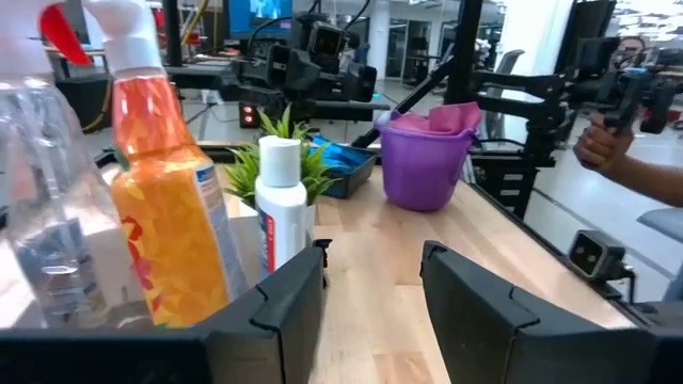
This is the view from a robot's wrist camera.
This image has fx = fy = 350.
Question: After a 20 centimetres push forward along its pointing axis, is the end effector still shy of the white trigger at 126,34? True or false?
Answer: false

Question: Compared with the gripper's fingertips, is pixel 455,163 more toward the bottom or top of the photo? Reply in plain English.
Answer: Pixel 455,163 is nearer the top of the photo than the gripper's fingertips.

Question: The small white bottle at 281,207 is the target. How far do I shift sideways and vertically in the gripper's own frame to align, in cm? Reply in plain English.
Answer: The in-plane displacement from the gripper axis to the small white bottle at 281,207 amounts to 5.0 centimetres left and 2.4 centimetres down.

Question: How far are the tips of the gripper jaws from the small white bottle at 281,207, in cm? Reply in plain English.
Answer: The straight-line distance between the gripper tips and the small white bottle at 281,207 is 11.6 centimetres.

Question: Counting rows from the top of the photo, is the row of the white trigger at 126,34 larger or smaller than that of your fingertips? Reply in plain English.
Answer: The row number is smaller for the white trigger at 126,34.

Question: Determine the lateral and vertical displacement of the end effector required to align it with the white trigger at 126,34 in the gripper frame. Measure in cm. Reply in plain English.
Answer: The lateral and vertical move bringing the gripper in line with the white trigger at 126,34 is 15.4 centimetres left and 7.8 centimetres up.

